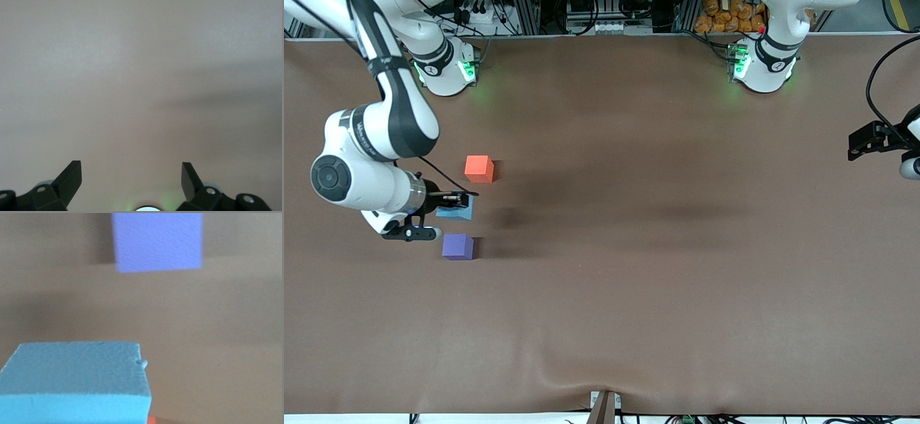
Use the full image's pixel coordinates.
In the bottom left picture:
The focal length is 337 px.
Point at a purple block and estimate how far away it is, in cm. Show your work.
Location: (157, 226)
Endpoints: (112, 229), (202, 223)
Size in pixels = √((202 - 112)² + (229 - 223)²) = 90 px
True size ≈ 5.8 cm
Distance from the camera = focal length · true size / size in pixels = 337 · 5.8 / 90 = 21.7 cm
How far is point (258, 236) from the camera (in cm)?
27.1
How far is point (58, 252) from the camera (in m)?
0.297
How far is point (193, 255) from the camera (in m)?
0.224
